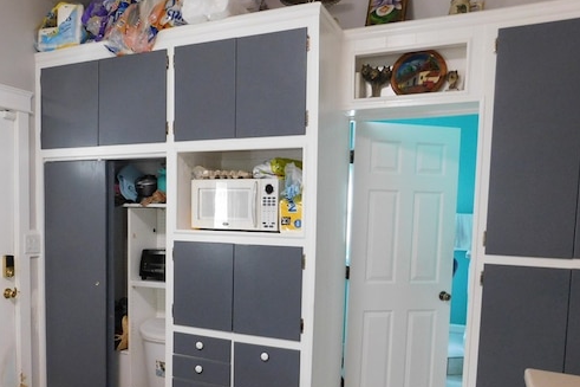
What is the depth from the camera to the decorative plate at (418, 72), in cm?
257.0
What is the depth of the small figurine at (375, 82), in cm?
264.6
